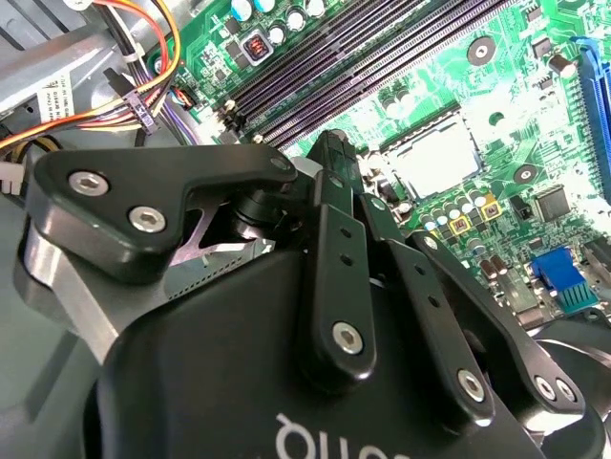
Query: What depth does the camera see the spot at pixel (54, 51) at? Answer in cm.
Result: about 11.4 cm
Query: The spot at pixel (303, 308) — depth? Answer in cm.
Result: about 7.6 cm
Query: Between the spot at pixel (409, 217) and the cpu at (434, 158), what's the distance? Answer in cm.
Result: about 3.9 cm
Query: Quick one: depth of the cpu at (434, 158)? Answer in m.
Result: about 0.189 m
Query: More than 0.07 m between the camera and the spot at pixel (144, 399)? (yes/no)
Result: no
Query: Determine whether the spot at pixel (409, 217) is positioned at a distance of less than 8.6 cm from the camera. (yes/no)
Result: no
